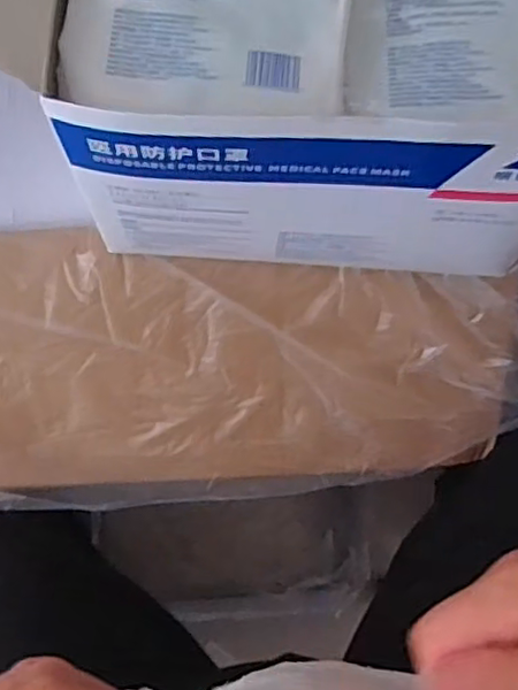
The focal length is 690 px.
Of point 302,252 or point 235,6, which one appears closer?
point 235,6

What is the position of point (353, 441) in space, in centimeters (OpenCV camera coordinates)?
(7.0, 7.5, 53.6)

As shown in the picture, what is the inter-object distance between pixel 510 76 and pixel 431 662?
0.26 metres

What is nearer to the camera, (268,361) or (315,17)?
(315,17)

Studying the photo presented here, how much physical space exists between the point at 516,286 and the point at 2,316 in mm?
364

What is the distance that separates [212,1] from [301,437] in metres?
0.32

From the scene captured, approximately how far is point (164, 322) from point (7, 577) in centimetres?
22.9

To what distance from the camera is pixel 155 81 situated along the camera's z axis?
311 mm

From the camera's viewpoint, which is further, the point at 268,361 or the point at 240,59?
the point at 268,361

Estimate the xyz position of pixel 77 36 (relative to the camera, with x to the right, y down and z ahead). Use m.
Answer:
(-0.083, -0.139, 0.313)

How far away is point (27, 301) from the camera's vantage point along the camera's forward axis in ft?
1.53

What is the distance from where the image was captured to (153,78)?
12.27 inches

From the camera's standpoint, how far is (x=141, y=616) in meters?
0.51

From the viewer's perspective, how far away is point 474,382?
521mm

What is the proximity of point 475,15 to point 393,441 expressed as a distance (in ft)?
0.99

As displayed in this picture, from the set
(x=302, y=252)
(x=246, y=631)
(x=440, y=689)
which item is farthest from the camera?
(x=246, y=631)

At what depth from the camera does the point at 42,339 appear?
485 mm

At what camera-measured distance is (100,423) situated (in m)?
0.52

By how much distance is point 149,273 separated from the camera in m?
0.47

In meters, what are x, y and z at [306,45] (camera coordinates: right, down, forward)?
(0.020, -0.135, 0.325)

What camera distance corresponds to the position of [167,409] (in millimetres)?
514

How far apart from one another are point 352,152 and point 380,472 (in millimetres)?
296

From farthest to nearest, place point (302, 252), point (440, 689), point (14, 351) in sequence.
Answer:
point (14, 351)
point (302, 252)
point (440, 689)
